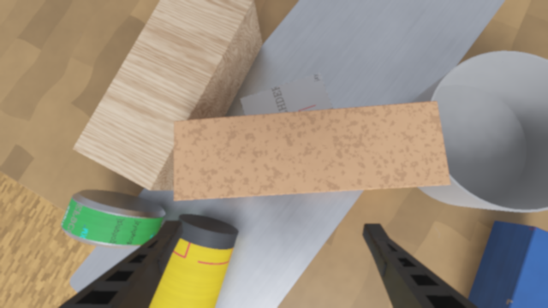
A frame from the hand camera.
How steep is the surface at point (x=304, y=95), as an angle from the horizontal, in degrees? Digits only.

0

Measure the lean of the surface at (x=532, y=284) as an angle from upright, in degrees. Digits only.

90

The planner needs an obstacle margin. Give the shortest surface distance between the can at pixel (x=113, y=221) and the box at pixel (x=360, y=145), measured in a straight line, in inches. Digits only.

1.7

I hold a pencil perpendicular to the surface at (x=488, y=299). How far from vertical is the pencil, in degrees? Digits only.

90

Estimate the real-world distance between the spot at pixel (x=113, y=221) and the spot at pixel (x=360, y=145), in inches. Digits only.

8.6

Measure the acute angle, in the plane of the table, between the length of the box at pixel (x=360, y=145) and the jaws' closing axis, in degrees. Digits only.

4

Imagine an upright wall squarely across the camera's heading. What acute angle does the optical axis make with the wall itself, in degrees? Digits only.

9

